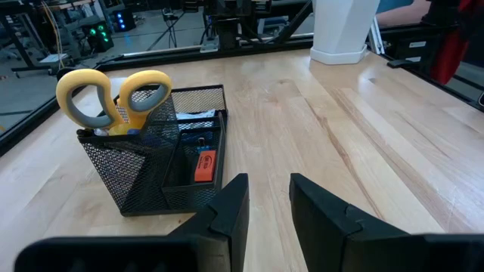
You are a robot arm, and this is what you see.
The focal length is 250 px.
the organizer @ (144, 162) lateral side vs the fingertips = Left
axial distance tip to the scissors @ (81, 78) = 7.2 cm
left-right and up-down from the gripper's centerline to the scissors = Left by 12.1 cm; up by 3.8 cm
the organizer along-axis distance ahead of gripper = 10.4 cm
